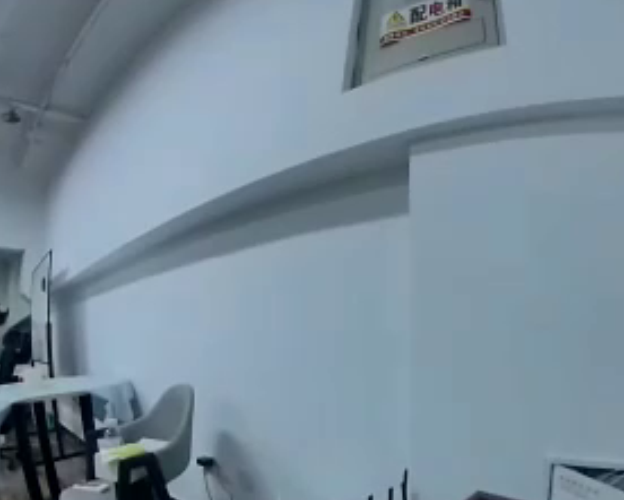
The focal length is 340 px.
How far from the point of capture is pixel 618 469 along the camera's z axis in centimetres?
39.7

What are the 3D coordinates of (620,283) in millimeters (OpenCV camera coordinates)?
(600, 25, 505)

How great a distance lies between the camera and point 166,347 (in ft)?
5.867

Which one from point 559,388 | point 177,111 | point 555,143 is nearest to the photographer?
point 559,388

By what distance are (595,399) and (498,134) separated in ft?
2.137

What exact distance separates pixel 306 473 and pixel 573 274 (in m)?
1.057

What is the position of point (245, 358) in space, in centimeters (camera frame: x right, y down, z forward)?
(-27.4, 40.8, 133.2)

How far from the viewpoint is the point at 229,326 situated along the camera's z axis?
142.8 cm

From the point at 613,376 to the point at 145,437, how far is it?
5.242 ft

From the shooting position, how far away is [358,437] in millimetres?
928

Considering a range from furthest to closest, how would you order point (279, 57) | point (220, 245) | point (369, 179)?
point (220, 245), point (279, 57), point (369, 179)

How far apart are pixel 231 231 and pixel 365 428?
972 mm

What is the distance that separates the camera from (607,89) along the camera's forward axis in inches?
22.41

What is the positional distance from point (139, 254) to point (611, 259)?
2.311m

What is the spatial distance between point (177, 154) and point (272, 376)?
1149mm

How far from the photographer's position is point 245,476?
126.4 cm

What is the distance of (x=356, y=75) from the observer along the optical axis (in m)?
1.097

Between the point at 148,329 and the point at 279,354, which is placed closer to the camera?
the point at 279,354

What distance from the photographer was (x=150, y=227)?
1784 mm

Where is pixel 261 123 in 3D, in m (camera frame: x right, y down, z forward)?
(-0.190, -0.453, 1.306)

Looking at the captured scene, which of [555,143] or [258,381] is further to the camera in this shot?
[258,381]

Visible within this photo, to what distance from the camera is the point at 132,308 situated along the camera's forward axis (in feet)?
7.033

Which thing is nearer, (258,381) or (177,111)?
(258,381)
